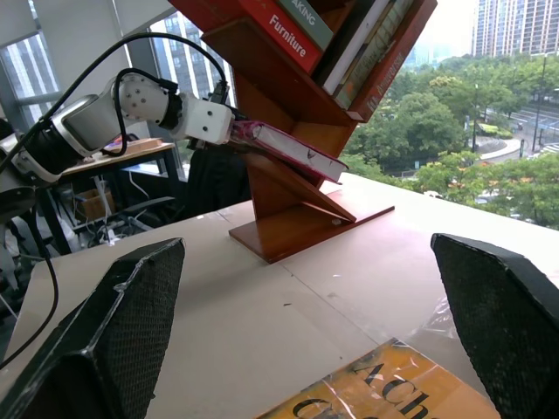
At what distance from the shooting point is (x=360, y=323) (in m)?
0.362

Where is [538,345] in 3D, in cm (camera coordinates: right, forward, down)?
(4.7, 6.1, 2.4)

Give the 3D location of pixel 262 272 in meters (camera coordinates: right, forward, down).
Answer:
(-0.019, 0.491, 0.091)

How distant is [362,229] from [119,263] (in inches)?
20.15

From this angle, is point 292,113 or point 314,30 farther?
point 292,113

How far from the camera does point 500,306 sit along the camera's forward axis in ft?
0.231

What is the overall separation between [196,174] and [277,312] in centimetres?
73.0

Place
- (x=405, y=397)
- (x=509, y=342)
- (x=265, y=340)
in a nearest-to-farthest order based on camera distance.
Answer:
(x=509, y=342) → (x=405, y=397) → (x=265, y=340)

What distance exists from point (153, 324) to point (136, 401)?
0.61 inches

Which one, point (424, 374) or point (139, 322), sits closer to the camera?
point (139, 322)

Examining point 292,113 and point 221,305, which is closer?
point 221,305

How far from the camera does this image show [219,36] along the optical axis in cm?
46.2

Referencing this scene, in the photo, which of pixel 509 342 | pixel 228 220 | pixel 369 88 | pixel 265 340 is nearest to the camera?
pixel 509 342

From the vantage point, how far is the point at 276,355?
344 mm

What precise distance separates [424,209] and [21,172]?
584 millimetres

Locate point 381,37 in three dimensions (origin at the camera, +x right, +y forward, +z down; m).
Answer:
(0.151, 0.485, -0.245)

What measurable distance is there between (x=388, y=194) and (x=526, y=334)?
62.8 centimetres

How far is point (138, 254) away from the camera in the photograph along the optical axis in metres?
0.082

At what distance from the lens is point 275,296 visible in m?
0.436

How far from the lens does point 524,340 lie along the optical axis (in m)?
0.064

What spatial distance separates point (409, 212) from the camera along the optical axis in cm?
58.0

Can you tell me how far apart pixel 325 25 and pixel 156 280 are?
1.516 feet

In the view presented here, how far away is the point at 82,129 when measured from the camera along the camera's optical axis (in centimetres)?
39.4
